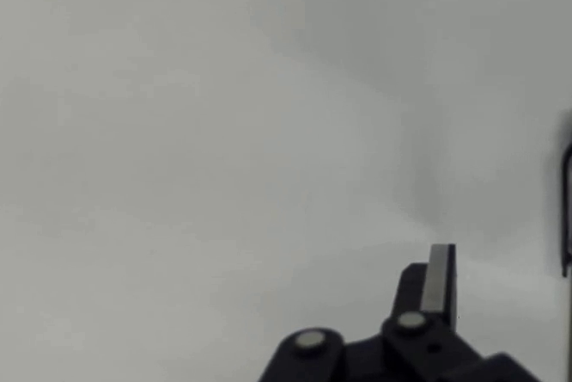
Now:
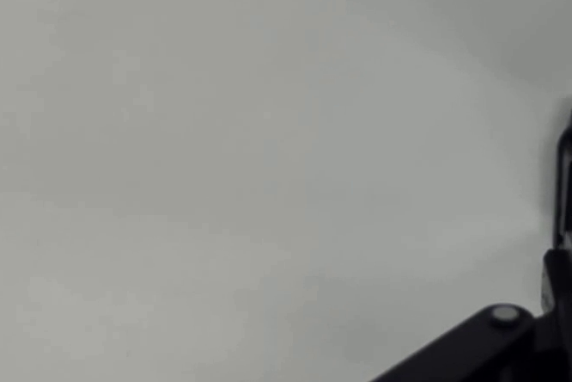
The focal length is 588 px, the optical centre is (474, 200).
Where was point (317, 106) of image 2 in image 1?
[251, 132]
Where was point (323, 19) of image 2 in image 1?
[253, 43]
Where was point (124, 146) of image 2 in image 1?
[50, 173]
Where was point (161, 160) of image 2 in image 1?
[89, 187]
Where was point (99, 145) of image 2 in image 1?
[23, 172]
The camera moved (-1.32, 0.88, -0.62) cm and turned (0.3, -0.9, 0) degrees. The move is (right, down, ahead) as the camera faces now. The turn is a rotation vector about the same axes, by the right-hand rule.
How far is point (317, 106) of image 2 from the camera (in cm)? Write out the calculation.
Match in image 1: (251, 132)
Lens distortion: small
Without the rotation = (251, 132) rotated by (-0.3, 0.9, 0) degrees = (262, 136)
Shift in x = 262 - 317 = -55 px
Pixels from centre = 262 - 474 = -212 px
Depth = (focal length × move right - pixels from centre × move ahead) / shift = (588 × (-1.32) - (-212) × (-0.62)) / (-55) = (-776.16 - 131.44) / (-55) = -907.6 / (-55) = 16.5 cm
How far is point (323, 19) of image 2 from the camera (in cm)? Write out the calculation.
Match in image 1: (253, 43)
Lens distortion: small
Without the rotation = (253, 43) rotated by (-0.3, 0.9, 0) degrees = (264, 47)
Shift in x = 264 - 323 = -59 px
Pixels from centre = 264 - 474 = -210 px
Depth = (focal length × move right - pixels from centre × move ahead) / shift = (588 × (-1.32) - (-210) × (-0.62)) / (-59) = (-776.16 - 130.2) / (-59) = -906.36 / (-59) = 15.4 cm
